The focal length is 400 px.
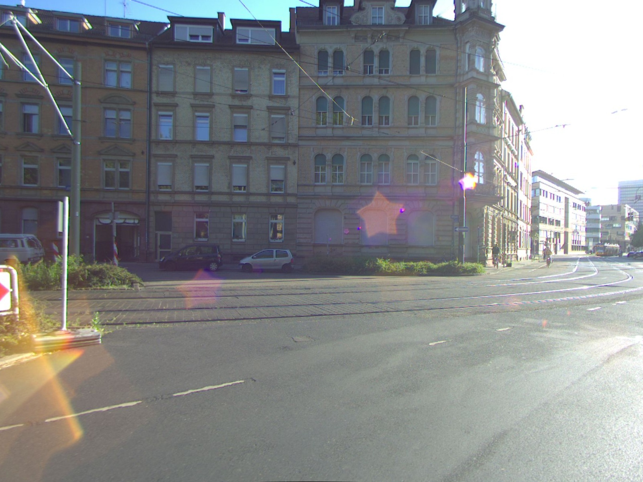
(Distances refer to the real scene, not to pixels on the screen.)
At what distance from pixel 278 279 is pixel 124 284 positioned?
5.24 m

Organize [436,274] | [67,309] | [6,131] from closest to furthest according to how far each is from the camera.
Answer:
[67,309] → [436,274] → [6,131]

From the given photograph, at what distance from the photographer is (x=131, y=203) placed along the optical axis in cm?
2859

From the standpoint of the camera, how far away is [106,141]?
2810 centimetres

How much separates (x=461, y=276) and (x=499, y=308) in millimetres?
10012

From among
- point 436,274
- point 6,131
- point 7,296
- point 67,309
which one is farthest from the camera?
point 6,131

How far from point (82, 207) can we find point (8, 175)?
203 inches

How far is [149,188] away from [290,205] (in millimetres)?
10420

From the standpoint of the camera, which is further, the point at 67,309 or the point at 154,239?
the point at 154,239

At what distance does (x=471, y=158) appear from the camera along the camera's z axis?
28598 mm

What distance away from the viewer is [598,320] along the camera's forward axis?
8.03 m

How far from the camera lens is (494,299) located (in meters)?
10.7

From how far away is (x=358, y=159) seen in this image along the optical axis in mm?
29888

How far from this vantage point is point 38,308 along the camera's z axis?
5739mm

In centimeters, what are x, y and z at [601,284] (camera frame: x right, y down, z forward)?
(1078, 162, 1554)

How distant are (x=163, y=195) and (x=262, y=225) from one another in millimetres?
7570

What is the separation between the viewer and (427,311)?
8398 millimetres

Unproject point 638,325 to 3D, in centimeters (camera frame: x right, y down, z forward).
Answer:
(596, 153, 759)

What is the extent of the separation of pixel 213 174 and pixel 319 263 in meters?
11.5

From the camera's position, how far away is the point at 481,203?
30709 millimetres

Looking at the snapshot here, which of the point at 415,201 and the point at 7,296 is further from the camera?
the point at 415,201

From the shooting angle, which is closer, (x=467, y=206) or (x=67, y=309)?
(x=67, y=309)

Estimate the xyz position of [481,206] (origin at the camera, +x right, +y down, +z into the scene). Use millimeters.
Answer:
(12269, -2562, 30736)
